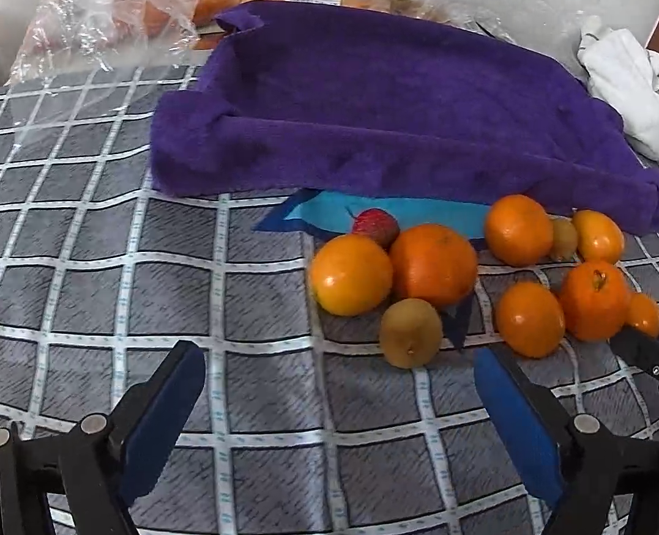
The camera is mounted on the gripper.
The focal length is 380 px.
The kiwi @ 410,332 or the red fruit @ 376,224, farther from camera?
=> the red fruit
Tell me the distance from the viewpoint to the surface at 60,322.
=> 13.7 centimetres
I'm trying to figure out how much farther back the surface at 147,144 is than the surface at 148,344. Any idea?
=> 5.6 centimetres
